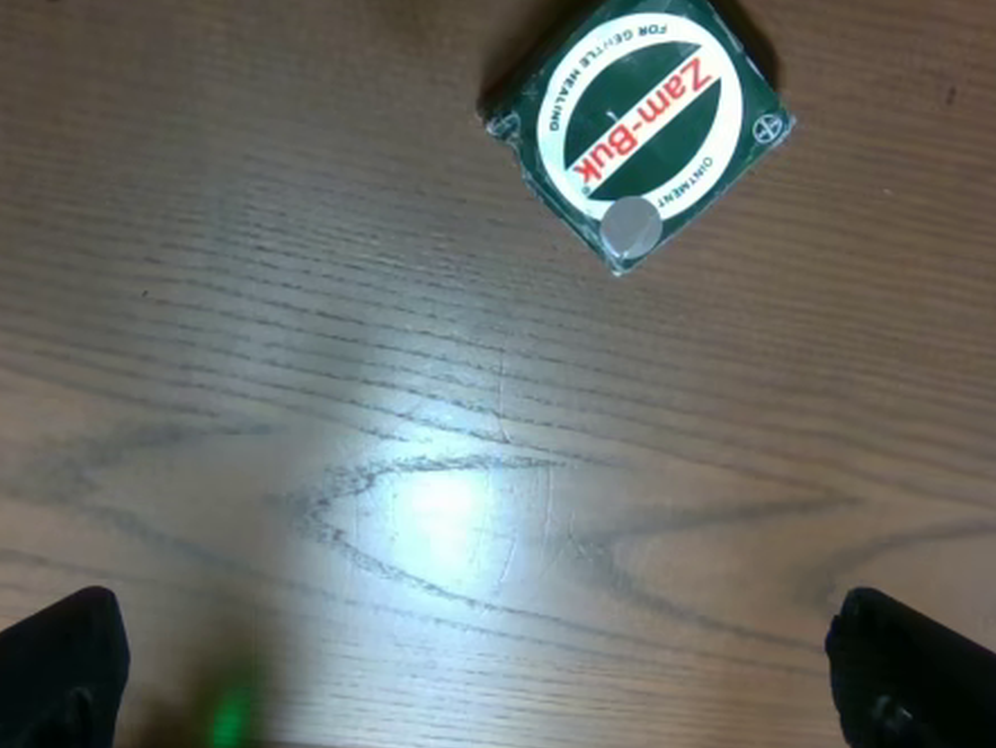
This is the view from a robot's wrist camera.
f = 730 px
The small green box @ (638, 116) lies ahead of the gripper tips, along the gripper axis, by 14 cm.
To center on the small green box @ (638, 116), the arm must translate right.
